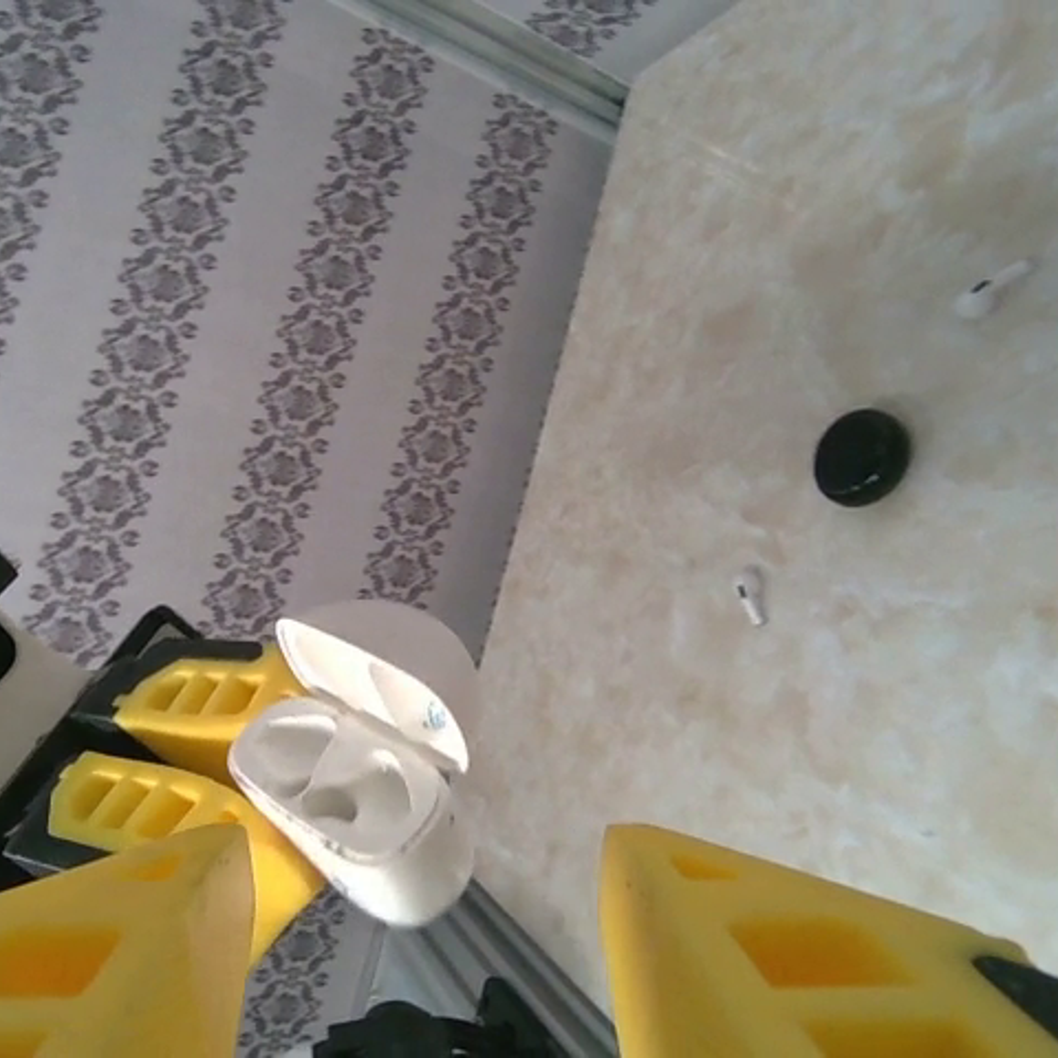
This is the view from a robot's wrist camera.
Operator: I'm curious how wide the small black round puck is. Answer in centimetres. No need to be exact.
Robot: 5cm or so.
Operator: What's the distance from my viewpoint to the small black round puck in centimetres? No need to be exact.
Robot: Depth: 42cm.
